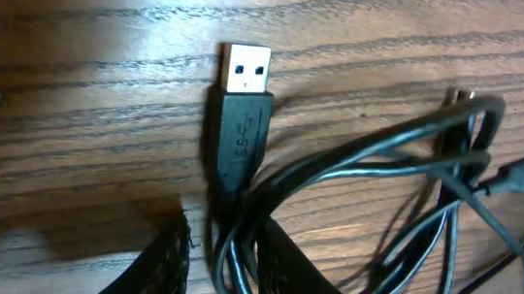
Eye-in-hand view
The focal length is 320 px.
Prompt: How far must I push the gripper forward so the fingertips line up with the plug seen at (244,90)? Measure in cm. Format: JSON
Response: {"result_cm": 1.1}

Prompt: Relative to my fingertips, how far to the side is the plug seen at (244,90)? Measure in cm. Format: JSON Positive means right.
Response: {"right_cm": 0.6}

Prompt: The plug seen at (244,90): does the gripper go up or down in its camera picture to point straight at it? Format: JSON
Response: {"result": "up"}

